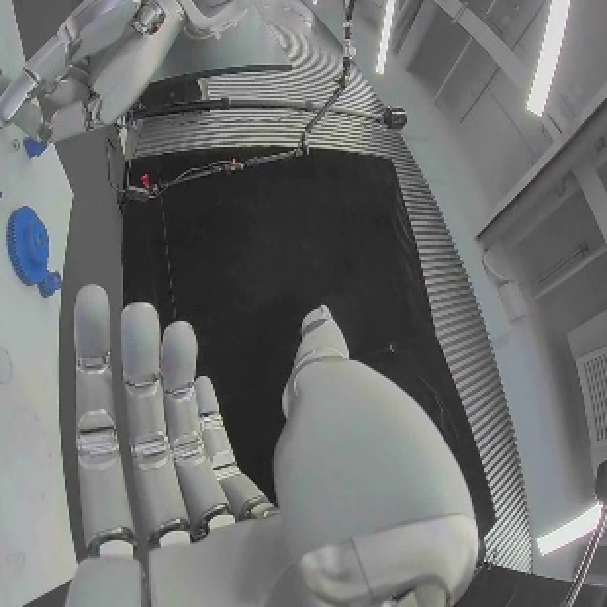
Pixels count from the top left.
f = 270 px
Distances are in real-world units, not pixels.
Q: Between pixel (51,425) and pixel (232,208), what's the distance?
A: 92.4 centimetres
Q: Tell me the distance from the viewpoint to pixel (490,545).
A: 96.3 centimetres
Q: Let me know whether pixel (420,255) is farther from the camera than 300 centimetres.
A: no
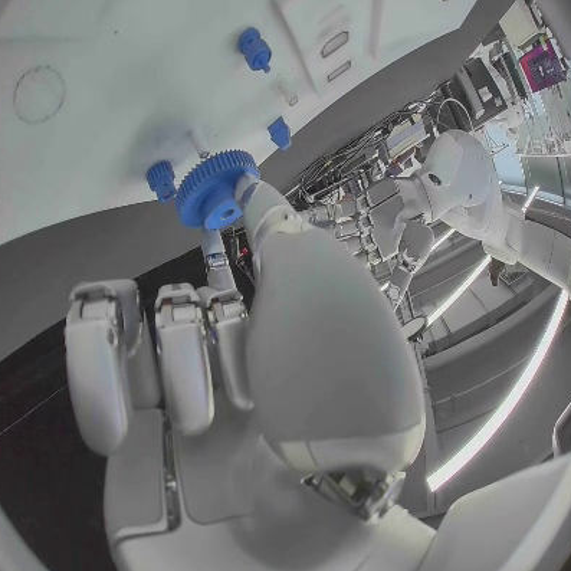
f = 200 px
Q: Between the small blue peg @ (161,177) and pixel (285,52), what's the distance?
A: 11.2 centimetres
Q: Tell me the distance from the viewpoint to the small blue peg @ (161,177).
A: 11.4 centimetres
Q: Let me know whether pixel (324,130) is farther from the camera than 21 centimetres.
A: yes
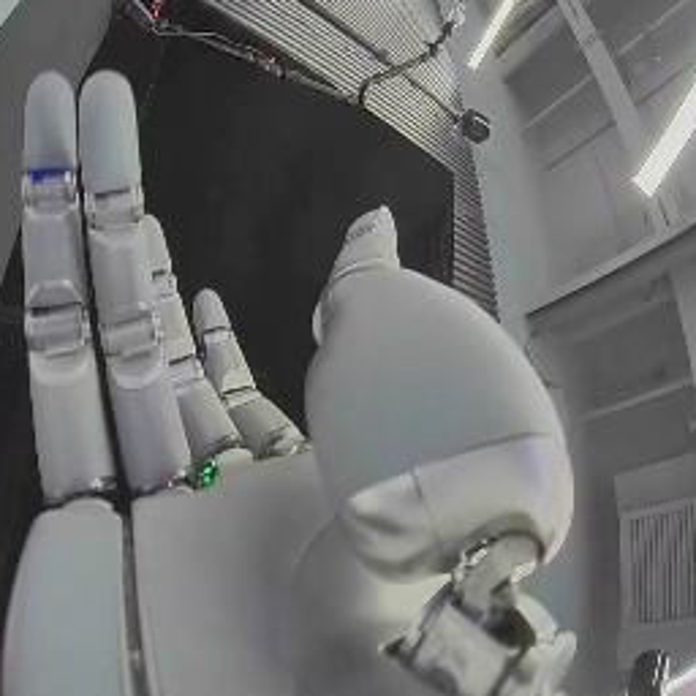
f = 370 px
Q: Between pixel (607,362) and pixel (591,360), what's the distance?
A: 11.6 centimetres
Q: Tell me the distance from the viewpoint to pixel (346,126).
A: 115.0 centimetres
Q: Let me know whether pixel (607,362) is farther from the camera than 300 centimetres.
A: no
